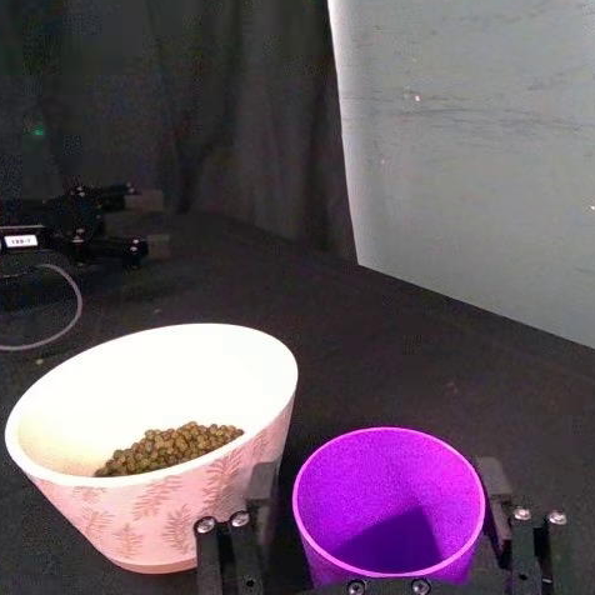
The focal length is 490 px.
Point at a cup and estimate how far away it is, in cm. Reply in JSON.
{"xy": [169, 376], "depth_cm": 29.6}
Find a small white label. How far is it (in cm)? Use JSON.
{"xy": [15, 239], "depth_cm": 38.6}
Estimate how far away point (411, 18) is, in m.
0.793
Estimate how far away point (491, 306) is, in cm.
84.2
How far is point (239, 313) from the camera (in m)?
0.499
